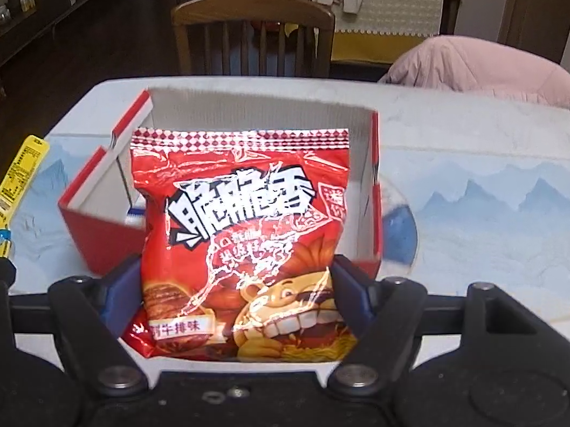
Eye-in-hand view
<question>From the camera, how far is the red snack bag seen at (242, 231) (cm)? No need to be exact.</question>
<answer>Maybe 14 cm.</answer>
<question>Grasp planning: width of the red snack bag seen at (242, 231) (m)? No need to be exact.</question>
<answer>0.07 m, roughly.</answer>
